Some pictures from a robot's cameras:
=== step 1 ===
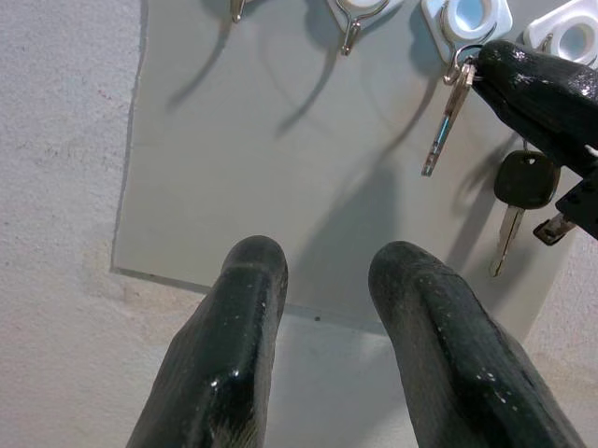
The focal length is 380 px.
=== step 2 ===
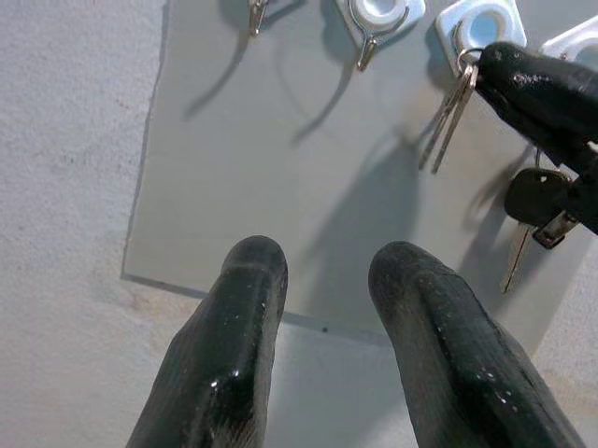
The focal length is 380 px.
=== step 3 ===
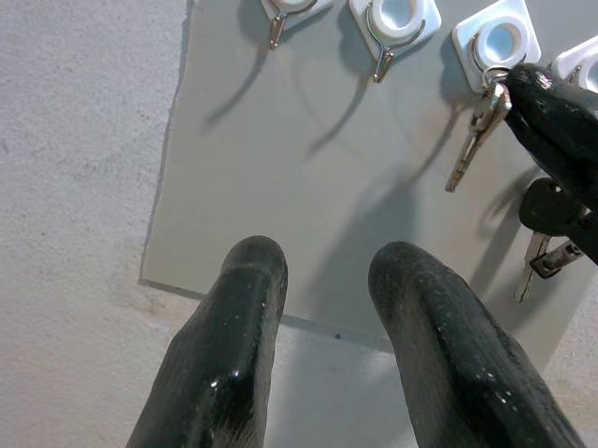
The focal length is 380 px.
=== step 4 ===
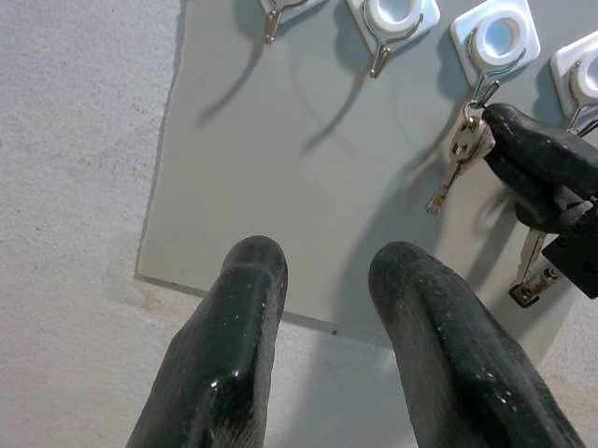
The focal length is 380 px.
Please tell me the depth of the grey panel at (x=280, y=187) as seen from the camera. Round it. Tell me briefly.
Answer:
Close to 24 centimetres.
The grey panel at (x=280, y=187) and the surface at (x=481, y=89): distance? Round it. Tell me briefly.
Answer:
Best guess: 13 centimetres.
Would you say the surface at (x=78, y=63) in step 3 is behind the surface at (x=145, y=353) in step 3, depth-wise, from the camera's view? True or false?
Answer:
False.
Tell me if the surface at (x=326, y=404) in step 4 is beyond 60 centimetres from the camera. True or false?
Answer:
False.
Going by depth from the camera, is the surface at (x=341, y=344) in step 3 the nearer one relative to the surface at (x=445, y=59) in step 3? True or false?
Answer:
False.
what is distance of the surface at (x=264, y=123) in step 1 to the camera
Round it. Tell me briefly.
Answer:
It's roughly 22 centimetres from the lens.
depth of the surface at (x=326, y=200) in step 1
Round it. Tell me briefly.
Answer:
I'd say 24 centimetres.
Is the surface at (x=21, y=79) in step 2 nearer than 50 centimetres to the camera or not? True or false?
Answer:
True.
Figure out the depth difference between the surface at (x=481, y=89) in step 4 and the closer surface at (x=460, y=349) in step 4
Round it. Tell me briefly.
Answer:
16 centimetres.
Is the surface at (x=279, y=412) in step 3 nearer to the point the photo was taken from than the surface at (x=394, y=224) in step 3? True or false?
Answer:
False.
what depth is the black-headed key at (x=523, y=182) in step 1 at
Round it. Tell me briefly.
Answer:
Roughly 22 centimetres from the viewpoint.
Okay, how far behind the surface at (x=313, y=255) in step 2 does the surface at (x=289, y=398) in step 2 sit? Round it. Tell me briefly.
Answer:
4 centimetres, approximately.
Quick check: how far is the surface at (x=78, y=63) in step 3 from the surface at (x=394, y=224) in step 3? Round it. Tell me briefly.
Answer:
approx 21 centimetres
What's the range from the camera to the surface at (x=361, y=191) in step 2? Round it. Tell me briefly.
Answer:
It's about 24 centimetres away.
